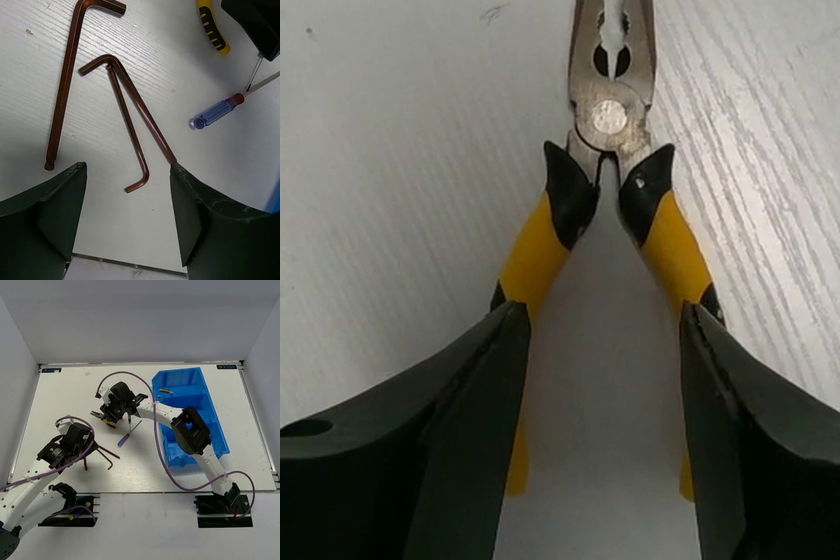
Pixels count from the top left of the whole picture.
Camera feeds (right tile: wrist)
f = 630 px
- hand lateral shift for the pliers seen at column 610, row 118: 1 millimeter to the right
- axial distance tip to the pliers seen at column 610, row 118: 47 millimeters
